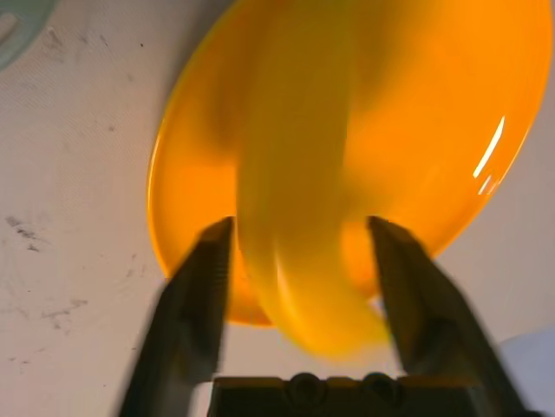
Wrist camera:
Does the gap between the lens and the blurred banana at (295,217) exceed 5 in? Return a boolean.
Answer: False
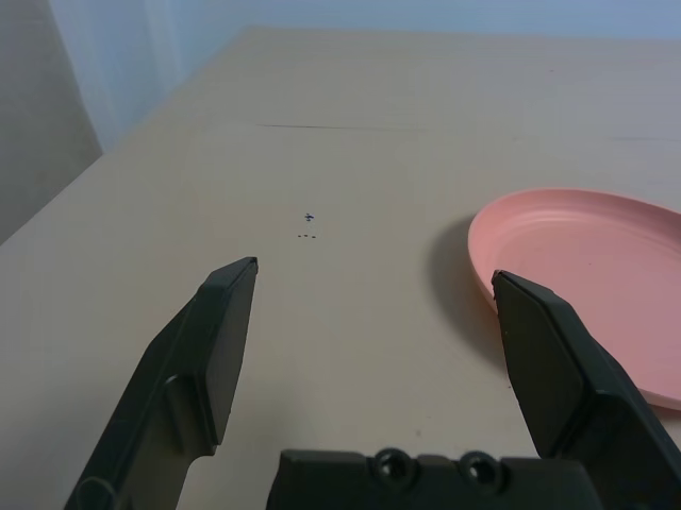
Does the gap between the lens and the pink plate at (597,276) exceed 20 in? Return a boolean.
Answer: False
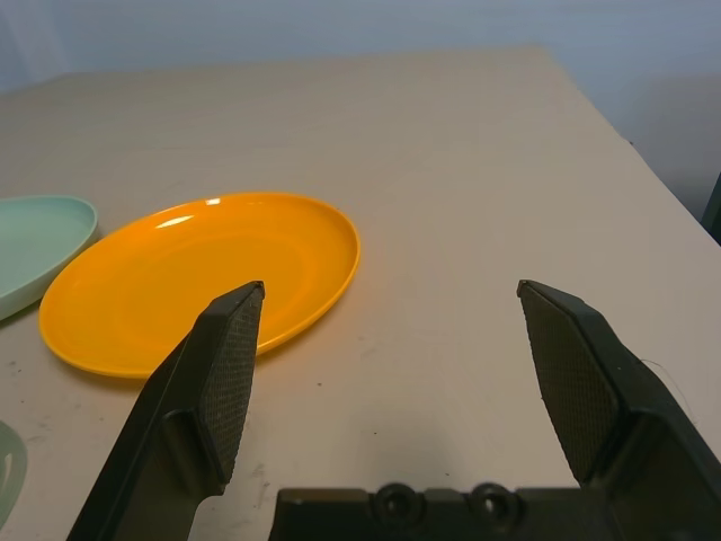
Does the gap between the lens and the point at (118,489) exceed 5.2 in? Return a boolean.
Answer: False
